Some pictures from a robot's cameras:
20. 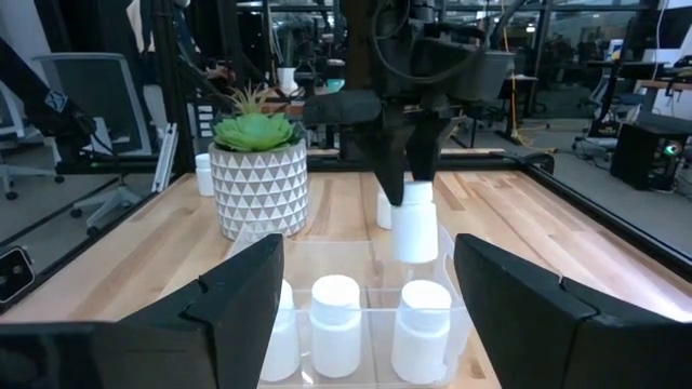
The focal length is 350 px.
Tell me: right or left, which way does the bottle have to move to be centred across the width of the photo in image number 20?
right
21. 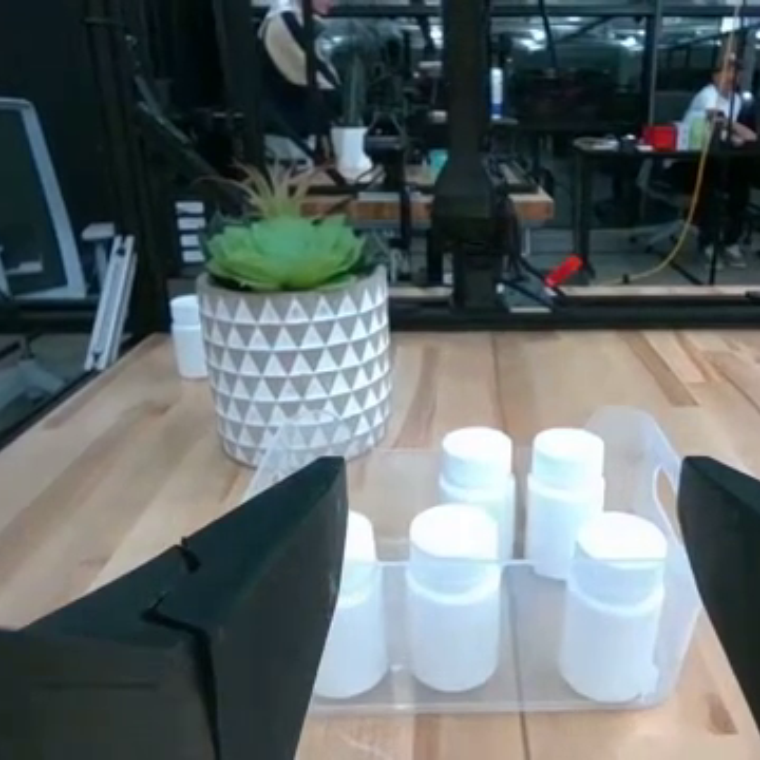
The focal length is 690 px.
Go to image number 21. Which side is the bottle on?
right
